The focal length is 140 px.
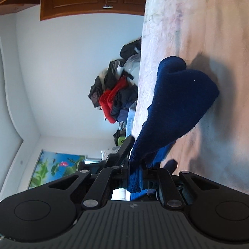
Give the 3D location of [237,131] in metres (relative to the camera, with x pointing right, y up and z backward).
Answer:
(0.099, -0.006, -0.096)

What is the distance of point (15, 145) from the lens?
7.655 feet

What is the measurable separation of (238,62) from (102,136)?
3237mm

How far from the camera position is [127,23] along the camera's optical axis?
1742 mm

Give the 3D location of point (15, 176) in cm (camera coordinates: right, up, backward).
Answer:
(-227.7, -104.4, -215.7)

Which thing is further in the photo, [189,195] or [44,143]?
[44,143]

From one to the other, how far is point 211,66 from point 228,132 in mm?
76

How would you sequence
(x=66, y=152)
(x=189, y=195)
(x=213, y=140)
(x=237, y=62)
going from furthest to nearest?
(x=66, y=152)
(x=213, y=140)
(x=237, y=62)
(x=189, y=195)

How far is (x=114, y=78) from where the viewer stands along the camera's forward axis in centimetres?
184.5

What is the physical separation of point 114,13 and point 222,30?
2203 mm

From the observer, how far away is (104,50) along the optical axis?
201.8 cm

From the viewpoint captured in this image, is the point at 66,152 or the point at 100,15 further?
the point at 66,152

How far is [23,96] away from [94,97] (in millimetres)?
1767

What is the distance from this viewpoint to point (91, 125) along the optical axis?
3023 millimetres

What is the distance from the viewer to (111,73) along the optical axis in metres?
1.854

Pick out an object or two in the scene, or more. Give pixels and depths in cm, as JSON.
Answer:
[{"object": "blue sweater", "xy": [178, 100], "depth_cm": 11.4}, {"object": "bedspread", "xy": [240, 95], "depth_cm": 9.2}]

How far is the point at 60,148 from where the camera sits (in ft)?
10.045

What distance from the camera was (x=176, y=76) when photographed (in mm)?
109
